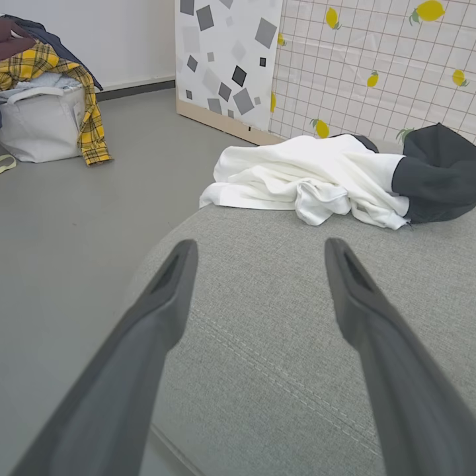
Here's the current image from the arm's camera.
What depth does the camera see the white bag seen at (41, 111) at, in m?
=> 1.039 m
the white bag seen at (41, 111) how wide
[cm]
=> 25.4 cm
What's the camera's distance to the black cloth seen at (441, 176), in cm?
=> 30.1 cm
